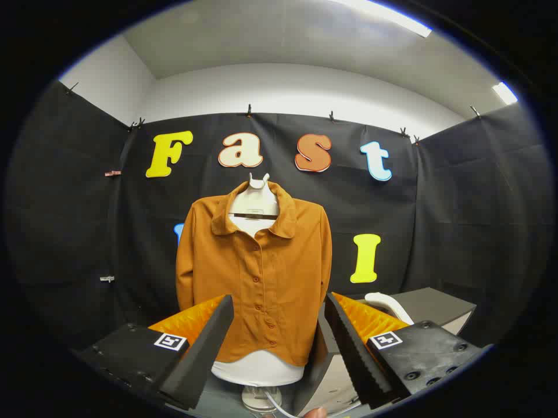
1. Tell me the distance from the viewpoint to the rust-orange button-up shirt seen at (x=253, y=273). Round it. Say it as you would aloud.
forty-six centimetres
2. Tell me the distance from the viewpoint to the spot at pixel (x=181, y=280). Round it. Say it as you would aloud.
forty-three centimetres
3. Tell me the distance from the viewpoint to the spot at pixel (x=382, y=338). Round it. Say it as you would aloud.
six centimetres
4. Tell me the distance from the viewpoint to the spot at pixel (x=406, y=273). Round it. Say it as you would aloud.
ninety centimetres
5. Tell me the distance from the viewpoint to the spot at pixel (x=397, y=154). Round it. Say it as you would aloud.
ninety-eight centimetres
